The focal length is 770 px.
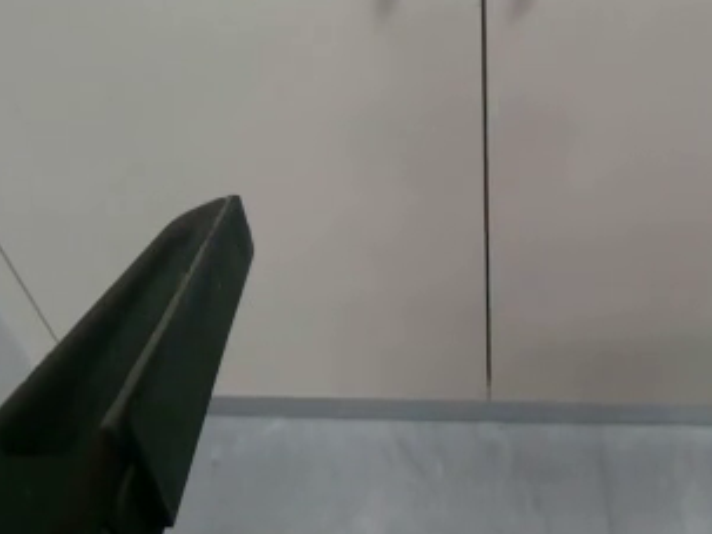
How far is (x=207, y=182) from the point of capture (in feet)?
1.91

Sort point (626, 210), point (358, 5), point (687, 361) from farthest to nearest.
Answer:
point (687, 361) → point (626, 210) → point (358, 5)

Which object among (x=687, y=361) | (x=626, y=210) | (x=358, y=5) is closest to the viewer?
(x=358, y=5)

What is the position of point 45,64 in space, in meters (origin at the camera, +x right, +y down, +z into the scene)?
(-0.200, -0.133, 0.533)

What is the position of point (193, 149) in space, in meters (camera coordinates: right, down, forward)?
(-0.112, -0.084, 0.562)

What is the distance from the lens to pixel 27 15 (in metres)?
0.51

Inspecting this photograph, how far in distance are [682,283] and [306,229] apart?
0.986 ft

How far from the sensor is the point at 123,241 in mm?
640

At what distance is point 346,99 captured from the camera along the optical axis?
0.51 meters

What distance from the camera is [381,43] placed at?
47.6 cm

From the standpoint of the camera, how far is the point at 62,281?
27.02 inches

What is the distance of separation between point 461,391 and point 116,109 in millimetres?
378

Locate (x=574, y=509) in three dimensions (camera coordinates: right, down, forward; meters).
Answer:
(0.221, 0.244, 0.749)

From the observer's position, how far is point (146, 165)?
1.905ft

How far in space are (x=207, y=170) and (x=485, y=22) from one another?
9.11 inches

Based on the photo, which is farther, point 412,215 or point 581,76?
point 412,215

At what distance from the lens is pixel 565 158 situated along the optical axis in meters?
0.51

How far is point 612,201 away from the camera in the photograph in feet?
1.75

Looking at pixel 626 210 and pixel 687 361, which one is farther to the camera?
pixel 687 361

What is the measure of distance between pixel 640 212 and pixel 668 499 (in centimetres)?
35.9

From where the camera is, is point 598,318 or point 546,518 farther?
point 546,518

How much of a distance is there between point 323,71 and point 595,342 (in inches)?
13.01

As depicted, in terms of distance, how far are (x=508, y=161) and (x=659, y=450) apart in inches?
16.86
